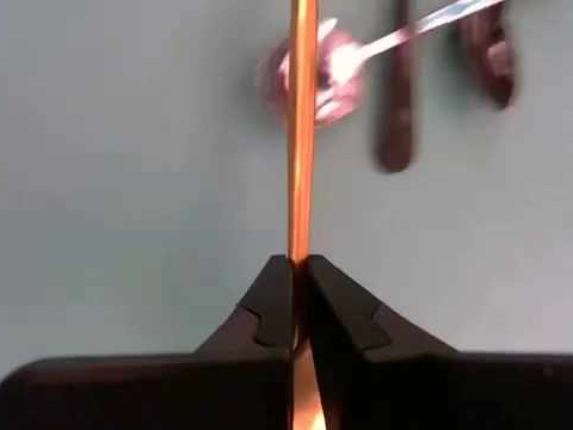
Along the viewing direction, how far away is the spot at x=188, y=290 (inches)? around 5.6 in
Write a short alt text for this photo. Dark gripper jaws grasping a thin, shiny copper-coloured object.
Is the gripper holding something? Yes, it is.
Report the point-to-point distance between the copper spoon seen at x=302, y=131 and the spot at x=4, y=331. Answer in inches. around 4.5 in
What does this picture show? A dark gripper holds a shiny copper-coloured rod or handle above a plain greyish surface, with blurry spoon-like utensils near the top.
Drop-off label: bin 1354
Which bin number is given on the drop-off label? The label gives bin 1354.
